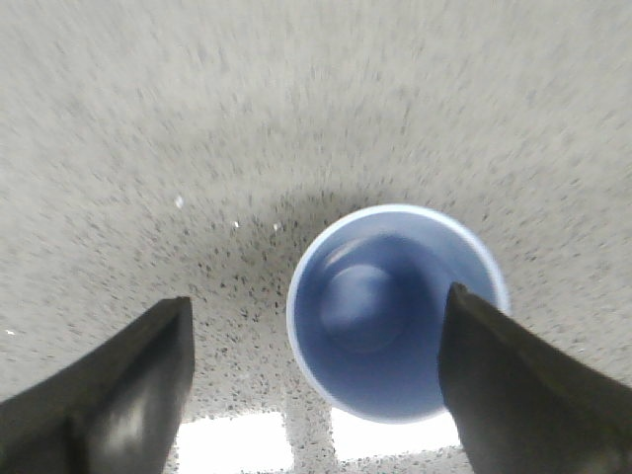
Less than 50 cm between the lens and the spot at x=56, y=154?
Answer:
yes
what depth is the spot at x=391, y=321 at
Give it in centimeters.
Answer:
26.9
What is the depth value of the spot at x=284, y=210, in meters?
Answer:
0.281
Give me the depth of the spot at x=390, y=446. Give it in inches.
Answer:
10.3
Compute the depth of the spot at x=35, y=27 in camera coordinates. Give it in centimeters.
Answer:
29.4
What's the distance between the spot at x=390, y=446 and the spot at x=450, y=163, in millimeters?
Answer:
162
